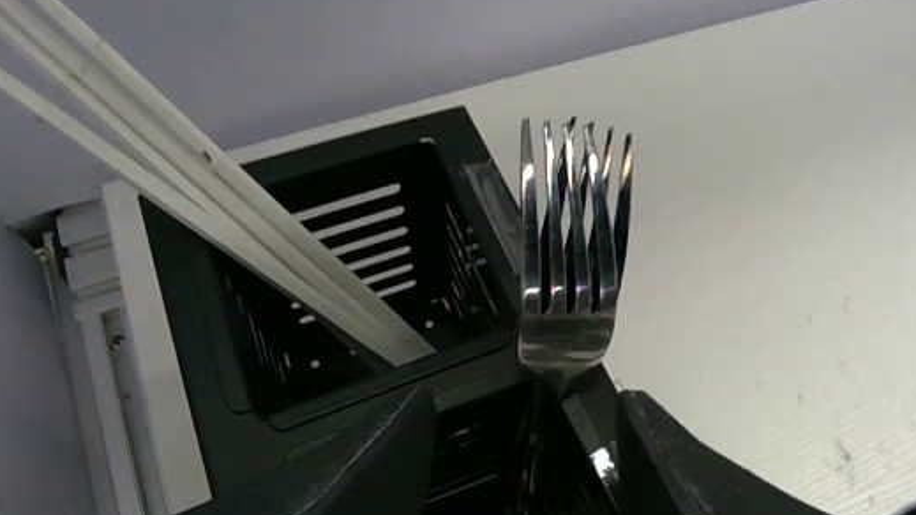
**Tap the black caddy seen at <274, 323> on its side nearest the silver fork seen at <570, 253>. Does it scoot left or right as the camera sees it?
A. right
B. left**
B.

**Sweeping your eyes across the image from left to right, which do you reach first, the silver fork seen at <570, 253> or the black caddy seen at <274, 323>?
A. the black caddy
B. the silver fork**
A.

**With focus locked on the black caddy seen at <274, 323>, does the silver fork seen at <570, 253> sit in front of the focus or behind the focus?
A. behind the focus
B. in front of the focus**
B.

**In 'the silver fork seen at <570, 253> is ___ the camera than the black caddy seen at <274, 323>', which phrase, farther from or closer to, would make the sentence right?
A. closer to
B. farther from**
A.

